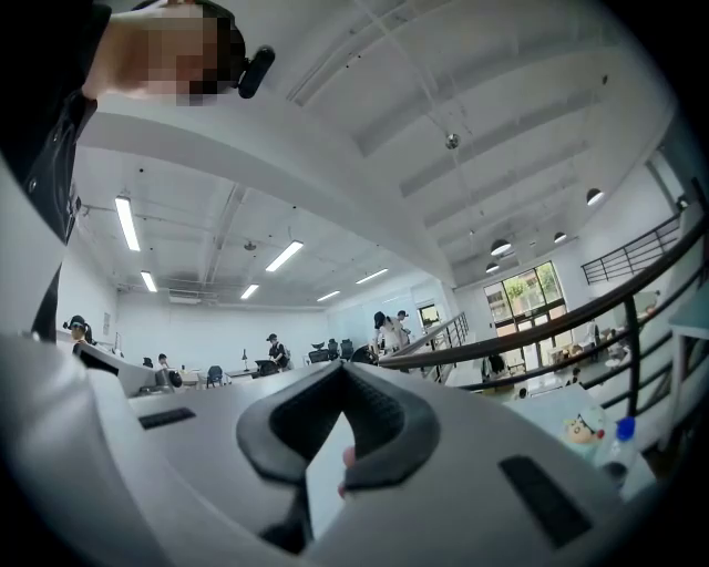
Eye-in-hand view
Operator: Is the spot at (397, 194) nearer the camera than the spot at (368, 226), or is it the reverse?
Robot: The spot at (368, 226)
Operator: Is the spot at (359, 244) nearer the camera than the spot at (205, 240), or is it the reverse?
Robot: The spot at (205, 240)
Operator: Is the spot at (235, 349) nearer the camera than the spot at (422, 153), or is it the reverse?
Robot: The spot at (422, 153)
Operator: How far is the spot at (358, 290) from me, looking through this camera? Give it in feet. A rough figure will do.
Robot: 21 feet
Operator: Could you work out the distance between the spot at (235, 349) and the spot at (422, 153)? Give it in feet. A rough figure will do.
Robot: 23 feet
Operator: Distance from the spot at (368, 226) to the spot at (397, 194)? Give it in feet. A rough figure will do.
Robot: 7 feet
